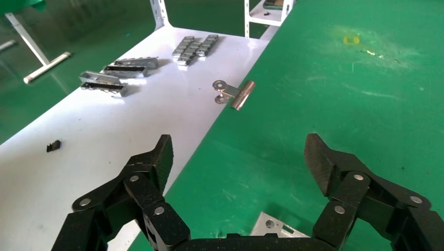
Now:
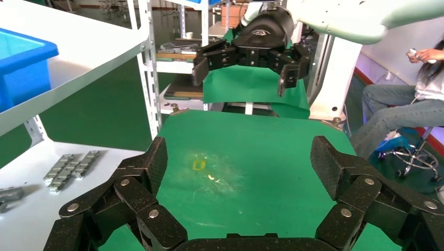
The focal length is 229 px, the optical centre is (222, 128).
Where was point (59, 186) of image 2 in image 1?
[187, 61]
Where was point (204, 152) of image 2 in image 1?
[355, 28]
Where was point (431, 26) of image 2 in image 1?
out of view
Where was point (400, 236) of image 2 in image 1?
on the gripper
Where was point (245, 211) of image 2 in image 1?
[429, 88]
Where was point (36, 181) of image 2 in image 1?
[166, 56]
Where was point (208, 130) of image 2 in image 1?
[354, 9]
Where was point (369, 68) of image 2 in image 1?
out of view
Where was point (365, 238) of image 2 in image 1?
out of view
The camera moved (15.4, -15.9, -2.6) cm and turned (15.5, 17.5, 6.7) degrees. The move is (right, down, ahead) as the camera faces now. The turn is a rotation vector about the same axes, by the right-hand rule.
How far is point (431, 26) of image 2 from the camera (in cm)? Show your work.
Same point in image 1: out of view, so can't triangulate
Depth by eye ≈ 222.1 cm
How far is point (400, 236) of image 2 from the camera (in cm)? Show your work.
Same point in image 1: it moves with the camera, so can't triangulate
Depth by eye ≈ 9.9 cm
